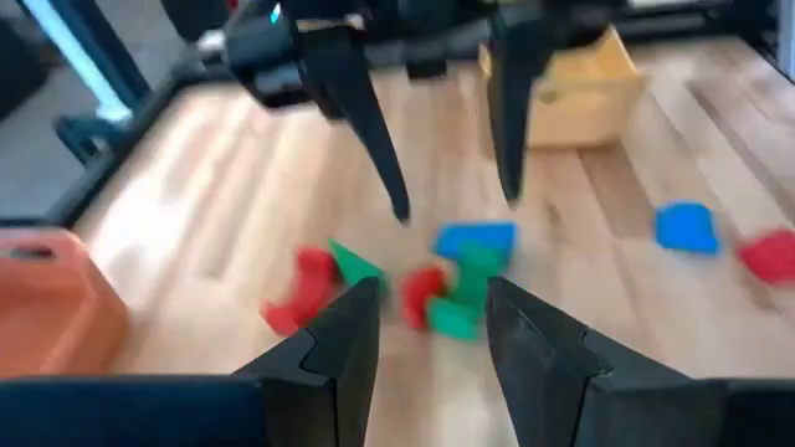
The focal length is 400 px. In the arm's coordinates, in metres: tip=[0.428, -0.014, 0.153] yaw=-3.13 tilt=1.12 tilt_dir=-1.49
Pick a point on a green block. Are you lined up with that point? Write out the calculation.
Green block: at (454, 318)
Where the gripper would land if lowered straight down: below the picture
Offset right in the picture: about 0.004 m
Offset up in the picture: about 0.073 m
Picture right, in the arm's axes = (cos(yaw), sin(yaw)) = (cos(-3.13), sin(-3.13)) = (-1.000, -0.012)
Picture up, in the arm's axes = (-sin(yaw), cos(yaw)) = (0.012, -1.000)
Move = offset right * picture right + offset up * picture up = 0.004 * (-1.000, -0.012) + 0.073 * (0.012, -1.000) = (-0.003, -0.073) m
Target = tip + move = (0.428, -0.014) + (-0.003, -0.073) = (0.425, -0.087) m
Length of the move = sqrt((-0.003)^2 + (-0.073)^2) = 0.073 m
Lined up (within 0.02 m)? 0.073 >= 0.02, so no
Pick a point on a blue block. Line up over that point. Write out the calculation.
Blue block: at (683, 225)
Where the gripper would land if lowered straight down: below the picture
Offset right in the picture: about 0.175 m
Offset up in the picture: about 0.138 m
Picture right, in the arm's axes = (cos(yaw), sin(yaw)) = (cos(-3.13), sin(-3.13)) = (-1.000, -0.012)
Picture up, in the arm's axes = (-sin(yaw), cos(yaw)) = (0.012, -1.000)
Move = offset right * picture right + offset up * picture up = 0.175 * (-1.000, -0.012) + 0.138 * (0.012, -1.000) = (-0.173, -0.140) m
Target = tip + move = (0.428, -0.014) + (-0.173, -0.140) = (0.255, -0.154) m
Length of the move = sqrt((-0.173)^2 + (-0.140)^2) = 0.223 m
Lined up before moving (within 0.02 m)? 0.223 >= 0.02, so no
